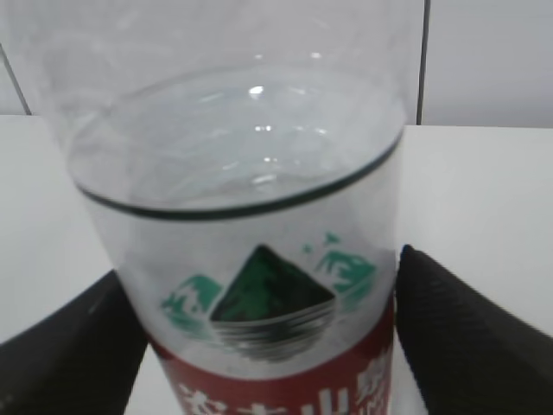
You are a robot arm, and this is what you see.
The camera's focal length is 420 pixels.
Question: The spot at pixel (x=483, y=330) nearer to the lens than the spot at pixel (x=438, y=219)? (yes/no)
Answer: Yes.

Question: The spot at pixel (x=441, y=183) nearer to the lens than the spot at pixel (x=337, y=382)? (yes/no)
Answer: No.

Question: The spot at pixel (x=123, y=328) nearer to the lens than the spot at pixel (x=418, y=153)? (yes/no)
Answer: Yes.

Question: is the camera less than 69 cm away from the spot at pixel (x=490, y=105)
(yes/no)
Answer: Yes.

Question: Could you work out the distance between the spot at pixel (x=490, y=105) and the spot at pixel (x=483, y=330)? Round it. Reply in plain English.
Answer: Roughly 30 cm in a straight line.

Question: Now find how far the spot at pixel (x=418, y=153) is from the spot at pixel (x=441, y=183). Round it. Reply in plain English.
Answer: Best guess: 4 cm.

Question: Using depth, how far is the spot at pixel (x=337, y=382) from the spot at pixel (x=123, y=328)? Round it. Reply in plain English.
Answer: I'd say 5 cm.

